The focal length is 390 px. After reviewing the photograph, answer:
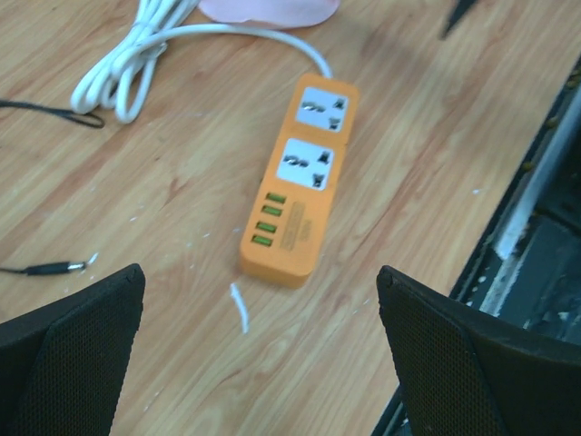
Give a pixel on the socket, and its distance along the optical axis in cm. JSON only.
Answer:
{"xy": [303, 182], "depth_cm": 26.5}

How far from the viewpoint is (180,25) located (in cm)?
35.0

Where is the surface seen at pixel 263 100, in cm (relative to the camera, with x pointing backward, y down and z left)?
(-32.8, -9.8, 2.3)

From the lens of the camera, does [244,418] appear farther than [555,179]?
No

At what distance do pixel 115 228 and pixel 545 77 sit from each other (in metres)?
0.394

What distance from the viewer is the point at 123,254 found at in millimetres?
263

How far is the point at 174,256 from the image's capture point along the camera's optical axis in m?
0.266

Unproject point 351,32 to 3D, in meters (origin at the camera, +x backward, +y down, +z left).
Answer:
(-0.370, -0.173, -0.056)

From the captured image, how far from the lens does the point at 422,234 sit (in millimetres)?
295

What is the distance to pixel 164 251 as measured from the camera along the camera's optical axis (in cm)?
26.7

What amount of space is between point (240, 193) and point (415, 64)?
0.204 metres

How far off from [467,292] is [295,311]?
123 millimetres

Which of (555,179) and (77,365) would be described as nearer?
(77,365)

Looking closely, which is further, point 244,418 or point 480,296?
point 480,296

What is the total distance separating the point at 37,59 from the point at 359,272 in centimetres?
32.0

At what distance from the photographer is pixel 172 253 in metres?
0.267

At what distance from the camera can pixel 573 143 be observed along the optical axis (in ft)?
1.116

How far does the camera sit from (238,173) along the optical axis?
0.978 ft
